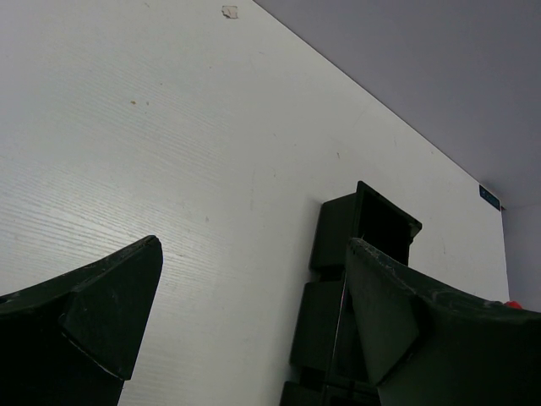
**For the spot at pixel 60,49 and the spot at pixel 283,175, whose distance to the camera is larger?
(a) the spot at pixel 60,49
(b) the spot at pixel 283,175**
b

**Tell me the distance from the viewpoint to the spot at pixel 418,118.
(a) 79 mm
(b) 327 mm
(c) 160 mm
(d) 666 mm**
d

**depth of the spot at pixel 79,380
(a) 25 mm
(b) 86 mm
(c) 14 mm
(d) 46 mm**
b

